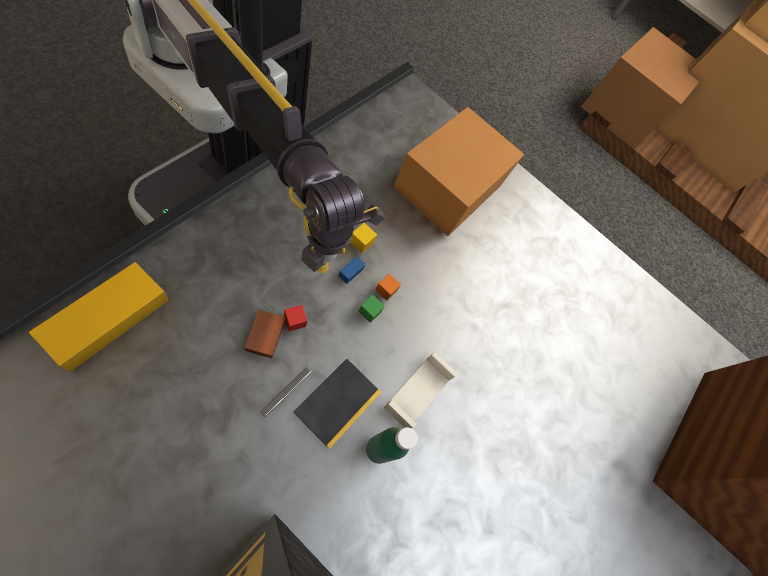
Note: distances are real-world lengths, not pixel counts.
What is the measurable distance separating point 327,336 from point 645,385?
0.814m

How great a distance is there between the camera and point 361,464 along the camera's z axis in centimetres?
91.6

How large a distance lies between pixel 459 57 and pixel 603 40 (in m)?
1.253

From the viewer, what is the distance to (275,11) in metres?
1.158

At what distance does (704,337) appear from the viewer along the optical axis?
1255 mm

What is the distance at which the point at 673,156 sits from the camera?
266.3 centimetres

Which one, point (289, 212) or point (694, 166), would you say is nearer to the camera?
point (289, 212)

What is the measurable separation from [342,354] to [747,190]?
2915 mm

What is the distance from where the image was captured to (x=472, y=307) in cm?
112.4

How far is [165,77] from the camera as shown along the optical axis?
3.653 feet

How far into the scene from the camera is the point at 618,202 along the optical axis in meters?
2.631

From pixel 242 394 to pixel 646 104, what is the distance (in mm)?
2618

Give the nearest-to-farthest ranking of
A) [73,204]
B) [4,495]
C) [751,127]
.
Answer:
[4,495]
[73,204]
[751,127]

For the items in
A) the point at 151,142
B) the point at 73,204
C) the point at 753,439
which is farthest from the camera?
the point at 151,142

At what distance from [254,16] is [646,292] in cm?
123.2

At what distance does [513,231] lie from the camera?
4.109 ft

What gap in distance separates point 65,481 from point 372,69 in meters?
2.474

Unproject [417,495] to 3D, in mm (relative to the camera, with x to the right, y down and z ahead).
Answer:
(68, 421, 916)

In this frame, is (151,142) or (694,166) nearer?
(151,142)

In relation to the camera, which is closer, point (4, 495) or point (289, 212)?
point (4, 495)

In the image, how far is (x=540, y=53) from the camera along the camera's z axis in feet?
9.977

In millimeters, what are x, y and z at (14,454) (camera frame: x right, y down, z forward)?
(-648, 292, 792)

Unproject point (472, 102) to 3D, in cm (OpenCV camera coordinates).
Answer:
(52.7, -110.5, 269.2)
